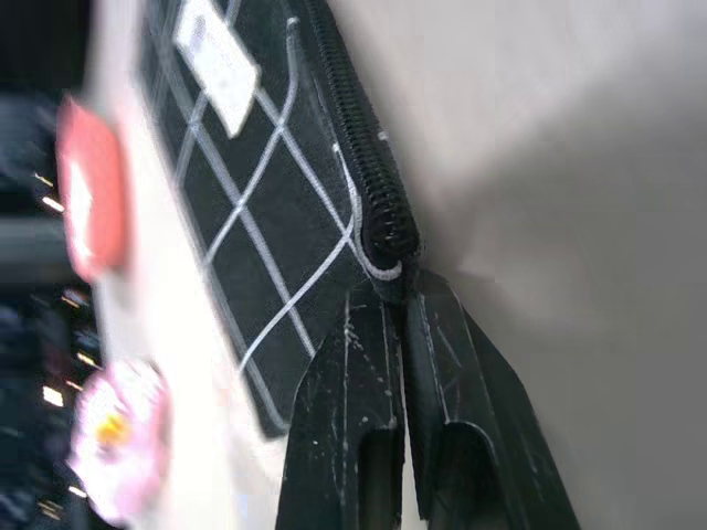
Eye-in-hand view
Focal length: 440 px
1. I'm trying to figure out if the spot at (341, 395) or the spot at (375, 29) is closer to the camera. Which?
the spot at (341, 395)
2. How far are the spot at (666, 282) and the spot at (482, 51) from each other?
~52 mm
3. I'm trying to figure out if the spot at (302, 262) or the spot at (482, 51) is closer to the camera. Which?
the spot at (482, 51)
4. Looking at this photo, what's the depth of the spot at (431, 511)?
~66 mm
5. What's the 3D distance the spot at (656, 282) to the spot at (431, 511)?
~48 mm
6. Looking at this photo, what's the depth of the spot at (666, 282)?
~62 mm
